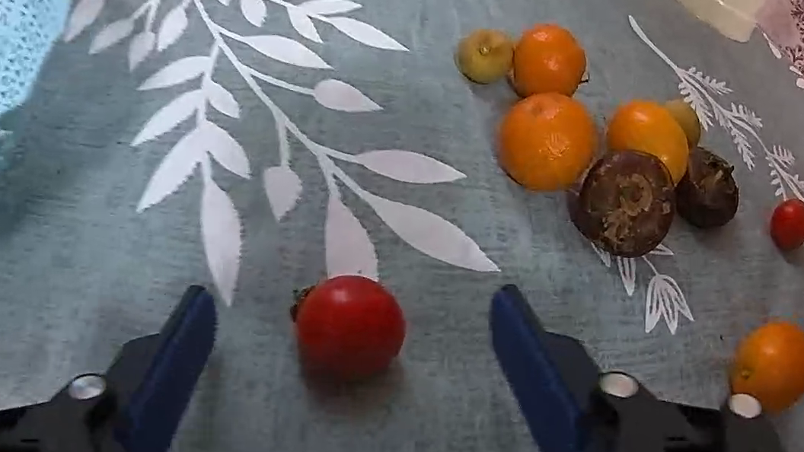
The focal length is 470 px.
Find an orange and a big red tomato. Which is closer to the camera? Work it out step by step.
Orange: pixel (546, 136), depth: about 15.9 cm
Big red tomato: pixel (347, 325), depth: about 11.3 cm
Depths: 11.3 < 15.9
Closer: big red tomato
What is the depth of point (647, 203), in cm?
15.0
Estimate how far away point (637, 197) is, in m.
0.152
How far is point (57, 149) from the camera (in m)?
0.164
